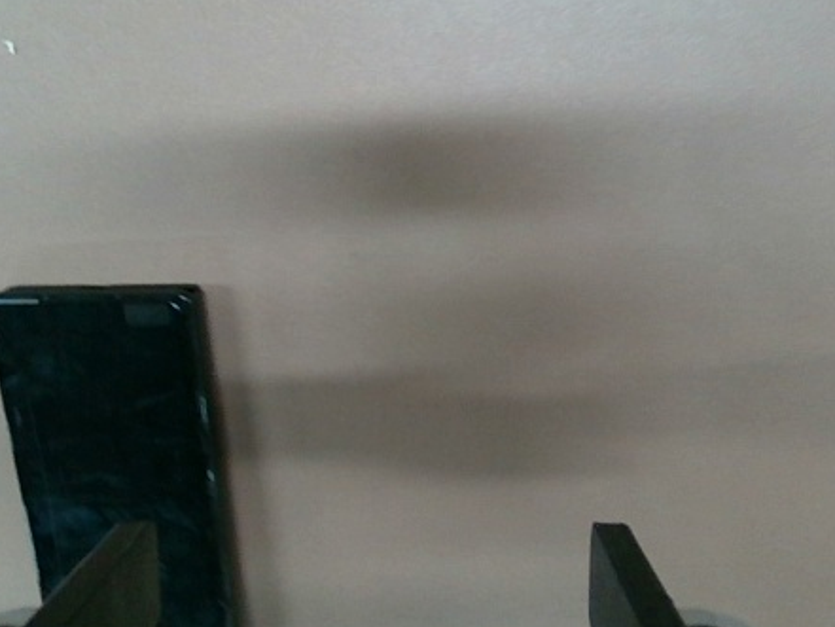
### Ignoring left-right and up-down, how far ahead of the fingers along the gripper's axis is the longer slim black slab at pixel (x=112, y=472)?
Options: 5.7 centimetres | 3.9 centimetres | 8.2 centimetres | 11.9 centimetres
8.2 centimetres

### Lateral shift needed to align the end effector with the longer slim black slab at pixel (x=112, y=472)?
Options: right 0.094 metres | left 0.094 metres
left 0.094 metres

